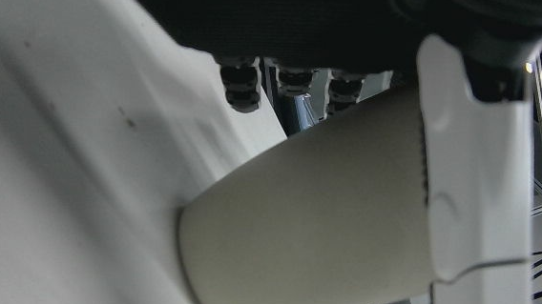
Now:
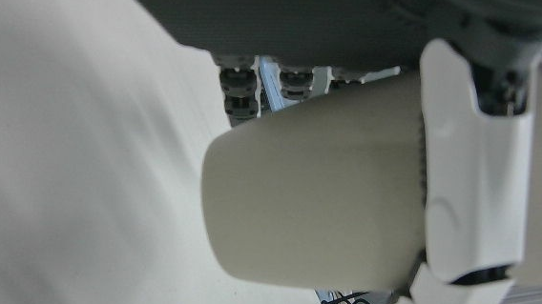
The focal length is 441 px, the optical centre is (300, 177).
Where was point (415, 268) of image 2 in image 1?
on the gripper
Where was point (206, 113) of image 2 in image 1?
hidden
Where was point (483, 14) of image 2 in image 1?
on the gripper
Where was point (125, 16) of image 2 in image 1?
[257, 135]
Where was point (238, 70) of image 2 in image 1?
on the gripper
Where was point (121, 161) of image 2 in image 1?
hidden
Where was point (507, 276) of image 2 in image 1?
on the gripper
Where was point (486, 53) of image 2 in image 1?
on the gripper
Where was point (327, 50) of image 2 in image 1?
on the gripper
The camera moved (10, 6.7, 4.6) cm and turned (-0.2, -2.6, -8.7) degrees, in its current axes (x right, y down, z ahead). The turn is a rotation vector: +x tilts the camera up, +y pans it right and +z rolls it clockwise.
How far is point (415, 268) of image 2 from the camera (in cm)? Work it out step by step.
Match in image 1: it moves with the camera, so can't triangulate
Estimated depth ≈ 9.9 cm
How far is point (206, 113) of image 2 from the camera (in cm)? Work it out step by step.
Match in image 1: hidden, so can't triangulate
Estimated depth ≈ 37.9 cm
